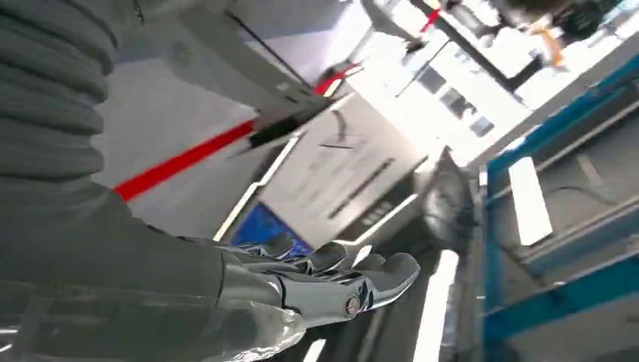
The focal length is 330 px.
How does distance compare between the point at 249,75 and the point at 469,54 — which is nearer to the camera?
the point at 249,75

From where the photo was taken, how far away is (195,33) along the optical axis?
1072 mm

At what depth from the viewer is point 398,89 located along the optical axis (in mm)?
5499

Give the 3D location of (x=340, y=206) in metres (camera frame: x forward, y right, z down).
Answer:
(5.749, 0.364, 0.401)

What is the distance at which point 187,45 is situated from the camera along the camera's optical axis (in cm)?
109.5

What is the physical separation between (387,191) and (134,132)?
158.53 inches

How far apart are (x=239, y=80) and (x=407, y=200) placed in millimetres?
4650

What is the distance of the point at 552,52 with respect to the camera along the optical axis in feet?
4.975

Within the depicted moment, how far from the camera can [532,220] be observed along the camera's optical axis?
2464 millimetres

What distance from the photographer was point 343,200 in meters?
5.691

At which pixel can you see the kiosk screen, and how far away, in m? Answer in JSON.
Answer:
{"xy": [339, 167], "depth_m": 5.462}

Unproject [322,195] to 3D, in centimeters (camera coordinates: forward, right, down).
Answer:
(576.2, 4.7, 21.6)

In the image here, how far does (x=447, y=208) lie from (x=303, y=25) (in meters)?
2.171

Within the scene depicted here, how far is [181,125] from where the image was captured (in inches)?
104.68

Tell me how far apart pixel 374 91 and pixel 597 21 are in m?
3.880

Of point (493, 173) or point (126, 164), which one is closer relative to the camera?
point (126, 164)

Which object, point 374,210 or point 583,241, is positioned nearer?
point 583,241

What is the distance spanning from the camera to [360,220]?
226.92 inches
